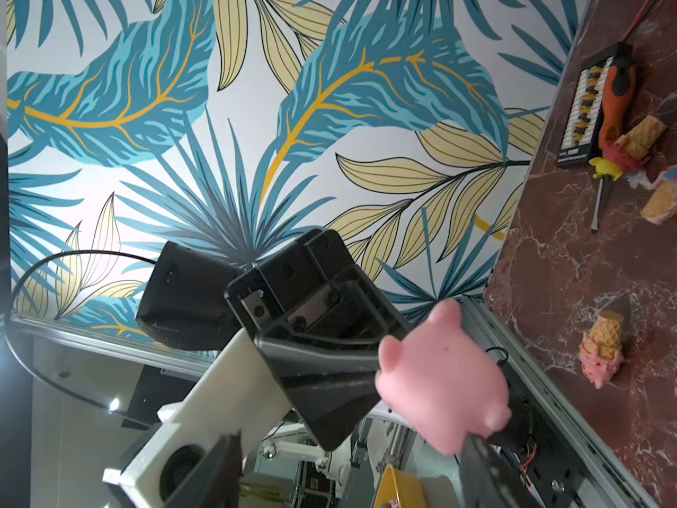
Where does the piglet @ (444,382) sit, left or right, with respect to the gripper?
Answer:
right
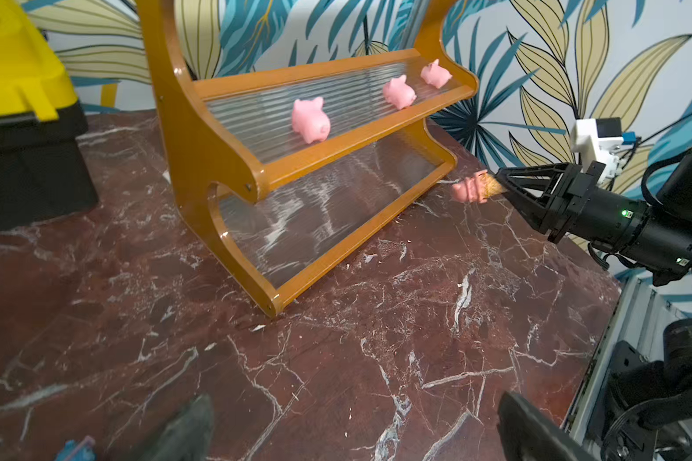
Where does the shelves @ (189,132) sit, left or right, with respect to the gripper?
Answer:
left
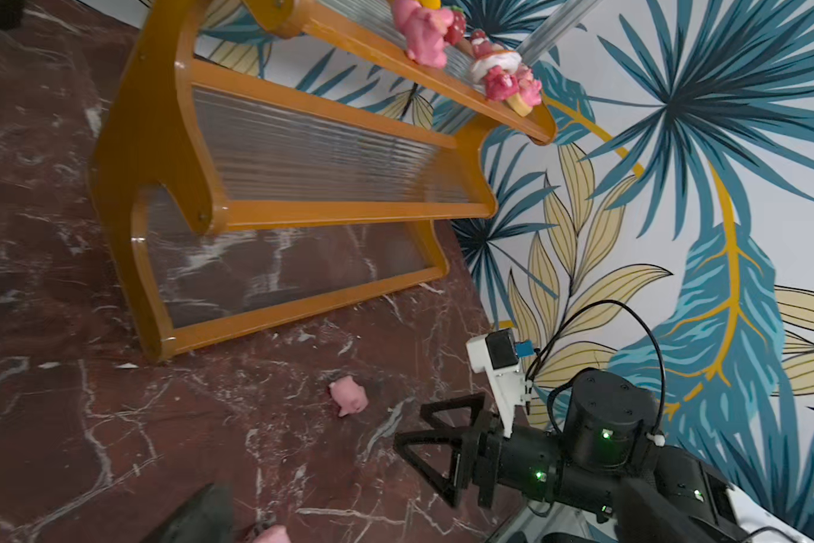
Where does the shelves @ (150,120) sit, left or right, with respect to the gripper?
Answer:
left
